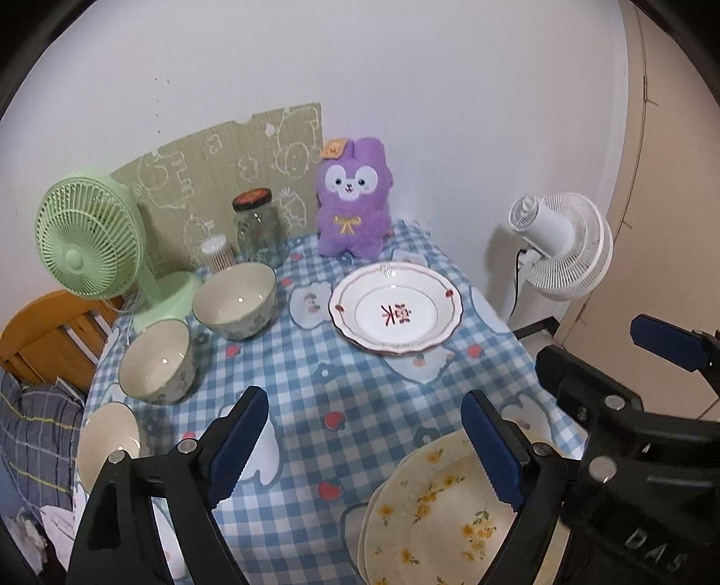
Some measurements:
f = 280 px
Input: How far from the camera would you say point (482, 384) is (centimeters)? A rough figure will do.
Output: around 30 centimeters
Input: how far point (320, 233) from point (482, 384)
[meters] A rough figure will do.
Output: around 0.37 meters
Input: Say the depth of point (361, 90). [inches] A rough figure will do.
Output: around 15 inches
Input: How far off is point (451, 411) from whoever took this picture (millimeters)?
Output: around 278 millimeters
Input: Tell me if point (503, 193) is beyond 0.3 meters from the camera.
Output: yes
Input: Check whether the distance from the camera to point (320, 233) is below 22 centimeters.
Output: no
